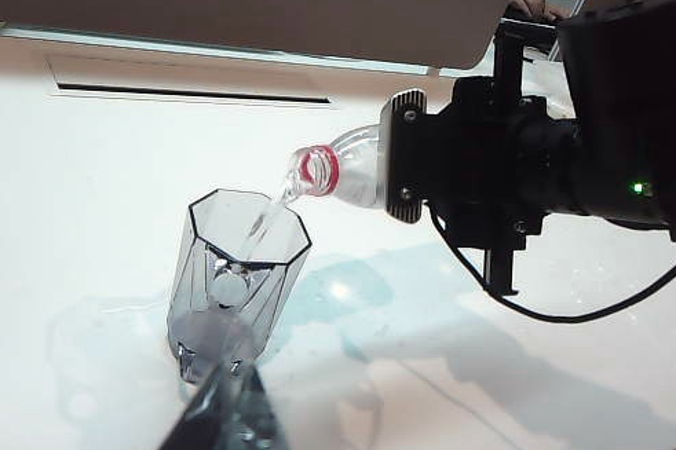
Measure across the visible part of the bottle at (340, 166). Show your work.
Actual size ≈ 6.3 cm
Endpoints: (289, 166), (383, 166)
Size in the image = 383 − 289 = 94 px
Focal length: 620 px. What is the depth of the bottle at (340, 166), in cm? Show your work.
Depth = focal length × actual size ÷ size in the image = 620 × 6.3 ÷ 94 = 41.6 cm
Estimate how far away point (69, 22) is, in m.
0.816
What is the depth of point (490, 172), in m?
0.392
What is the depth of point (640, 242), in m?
0.795
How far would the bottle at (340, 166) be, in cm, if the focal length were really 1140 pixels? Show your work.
Depth = focal length × actual size ÷ size in the image = 1140 × 6.3 ÷ 94 = 76.4 cm
